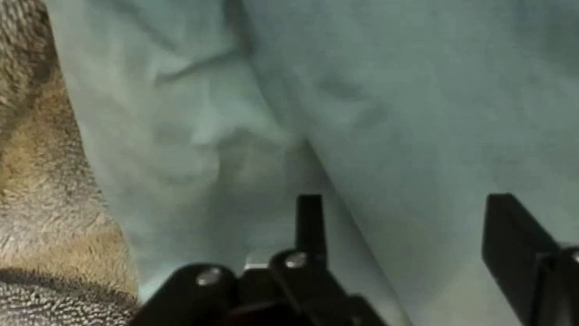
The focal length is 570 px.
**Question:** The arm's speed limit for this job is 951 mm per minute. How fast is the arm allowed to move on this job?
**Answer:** The arm may move at up to 951 mm per minute.

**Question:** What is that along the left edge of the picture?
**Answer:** A fuzzy tan and brown fabric

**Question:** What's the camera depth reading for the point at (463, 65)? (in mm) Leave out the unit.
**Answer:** 167

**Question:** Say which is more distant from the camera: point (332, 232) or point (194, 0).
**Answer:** point (332, 232)

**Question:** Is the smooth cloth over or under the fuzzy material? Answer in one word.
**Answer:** Over

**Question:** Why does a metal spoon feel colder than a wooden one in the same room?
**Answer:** Metal conducts heat away from your hand faster than wood does.

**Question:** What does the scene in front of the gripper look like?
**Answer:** It is a close view of soft, rumpled fabrics, with a smooth blue-green cloth covering most of a fuzzy brownish one.

